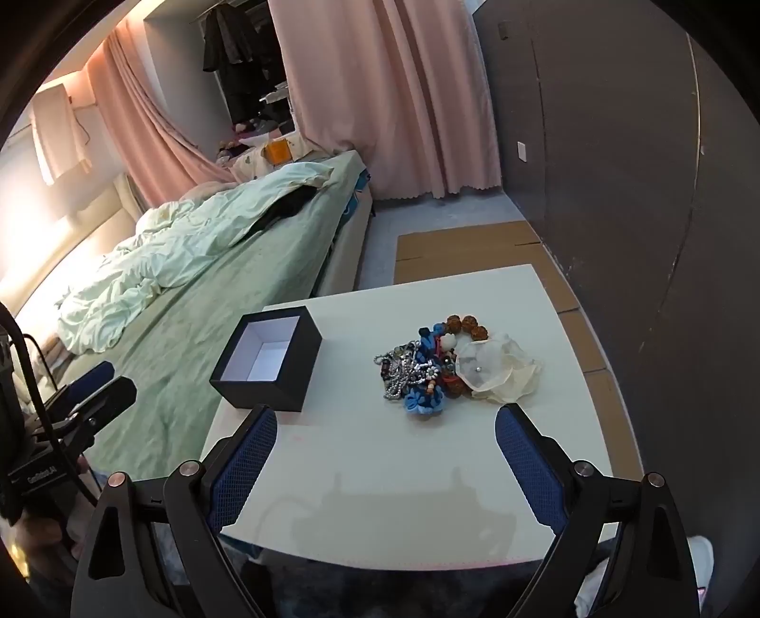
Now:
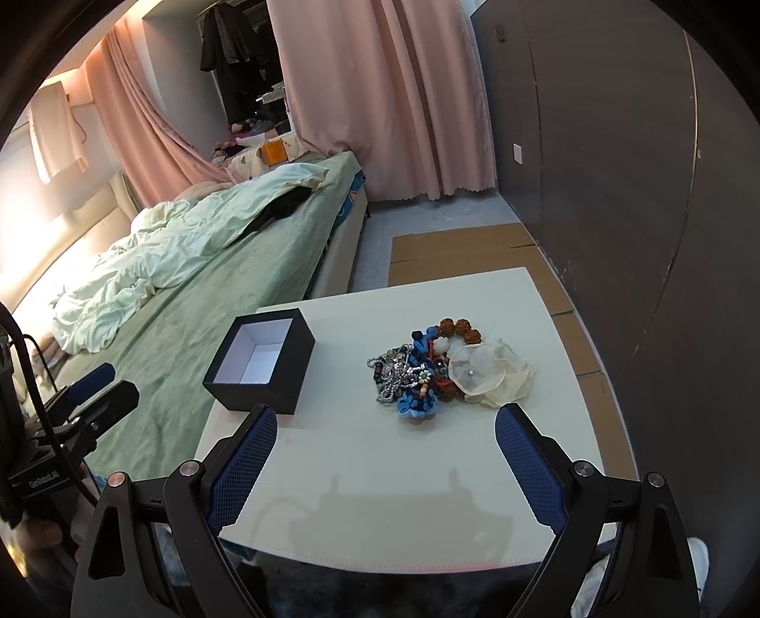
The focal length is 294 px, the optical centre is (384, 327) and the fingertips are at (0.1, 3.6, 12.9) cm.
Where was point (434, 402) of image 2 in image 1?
[441, 398]
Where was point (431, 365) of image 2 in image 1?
[438, 361]
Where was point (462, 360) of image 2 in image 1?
[470, 356]
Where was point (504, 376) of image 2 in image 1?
[511, 372]
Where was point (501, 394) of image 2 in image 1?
[508, 390]
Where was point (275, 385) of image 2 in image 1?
[282, 383]
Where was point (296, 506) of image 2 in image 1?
[300, 505]
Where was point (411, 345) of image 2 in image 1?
[418, 342]
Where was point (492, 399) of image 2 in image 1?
[499, 395]
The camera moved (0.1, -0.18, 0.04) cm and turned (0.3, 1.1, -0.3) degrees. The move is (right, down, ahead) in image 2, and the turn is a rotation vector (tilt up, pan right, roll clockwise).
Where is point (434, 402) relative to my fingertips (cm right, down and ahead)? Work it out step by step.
Match in image 1: (441, 398)
Lens distortion: small
With the camera's turn undone = (441, 398) rotated by (-0.3, -1.1, 0.3) degrees = (435, 400)
Parallax in y = 400 - 402 = -2 px, too small to triangulate
Depth ~ 26.3 cm
Right of the camera ~ 4.6 cm
Down from the camera ~ 6.9 cm
From the fingertips = (right, down, depth) - fingertips = (4.6, 6.9, 26.3) - (0.1, 3.6, 12.9) = (4.5, 3.3, 13.4) cm
If I closed now, would that point be between the fingertips? no
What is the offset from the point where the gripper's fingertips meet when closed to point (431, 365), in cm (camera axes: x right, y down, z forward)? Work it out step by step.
Match in image 1: (438, 361)
Lens distortion: small
With the camera's turn undone = (438, 361) rotated by (-0.3, -1.1, 0.3) degrees = (432, 363)
Parallax in y = 363 - 365 = -2 px, too small to triangulate
Depth ~ 27.7 cm
Right of the camera = (x - centre x) * depth / focal length = (431 - 384) * 27.7 / 294 = 4.4 cm
Down from the camera = (y - centre y) * depth / focal length = (365 - 327) * 27.7 / 294 = 3.6 cm
From the fingertips = (right, down, depth) - fingertips = (4.4, 3.6, 27.7) - (0.1, 3.6, 12.9) = (4.3, 0.0, 14.8) cm
If I closed now, would that point be between the fingertips? no
